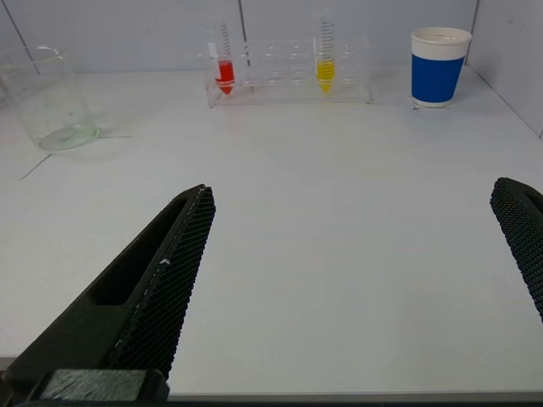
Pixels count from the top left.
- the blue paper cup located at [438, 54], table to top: 9cm
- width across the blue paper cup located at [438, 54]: 6cm
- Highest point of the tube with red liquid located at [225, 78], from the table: 9cm
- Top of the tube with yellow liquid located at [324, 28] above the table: 10cm
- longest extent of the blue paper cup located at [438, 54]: 11cm
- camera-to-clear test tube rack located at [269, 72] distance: 63cm
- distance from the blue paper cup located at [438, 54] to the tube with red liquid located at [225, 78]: 29cm
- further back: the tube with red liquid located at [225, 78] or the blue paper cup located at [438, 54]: The tube with red liquid
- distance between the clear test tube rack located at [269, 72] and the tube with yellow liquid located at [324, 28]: 17cm
